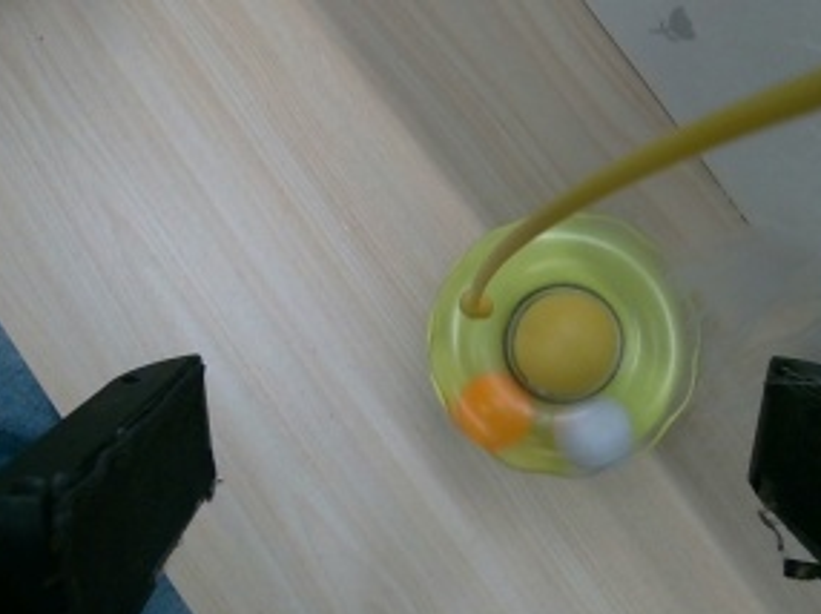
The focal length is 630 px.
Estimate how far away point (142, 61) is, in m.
0.27
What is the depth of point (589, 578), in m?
0.25
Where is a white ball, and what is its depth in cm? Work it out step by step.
Location: (595, 437)
Opposite edges: (557, 447), (631, 422)
Size in pixels = sqrt((631 - 557)^2 + (447 - 422)^2) = 78 px
Real size: about 2.4 cm
Depth = focal length * real size / size in pixels = 630 * 2.4 / 78 = 19.4 cm
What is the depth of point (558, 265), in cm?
19.6
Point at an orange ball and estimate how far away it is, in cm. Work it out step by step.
Location: (492, 408)
Opposite edges: (467, 385), (519, 437)
Size in pixels = sqrt((519 - 467)^2 + (437 - 385)^2) = 74 px
Real size: about 2.4 cm
Depth = focal length * real size / size in pixels = 630 * 2.4 / 74 = 20.4 cm
